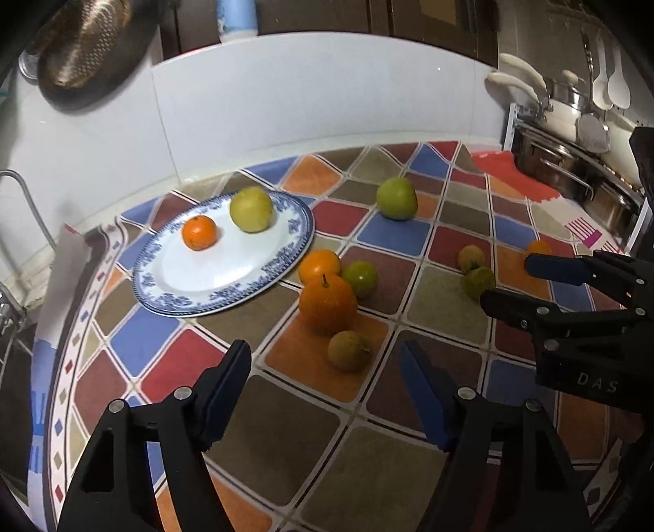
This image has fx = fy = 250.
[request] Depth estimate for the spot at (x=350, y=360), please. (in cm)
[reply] approx. 14.5 centimeters
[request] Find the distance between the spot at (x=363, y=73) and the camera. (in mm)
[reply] approx. 300 millimeters
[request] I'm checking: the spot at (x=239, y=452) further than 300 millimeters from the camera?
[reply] no
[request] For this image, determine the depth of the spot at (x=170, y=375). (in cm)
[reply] approx. 15.6 centimeters
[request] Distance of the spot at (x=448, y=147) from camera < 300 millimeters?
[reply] no
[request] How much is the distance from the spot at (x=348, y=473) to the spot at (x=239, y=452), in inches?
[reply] approx. 2.5 inches
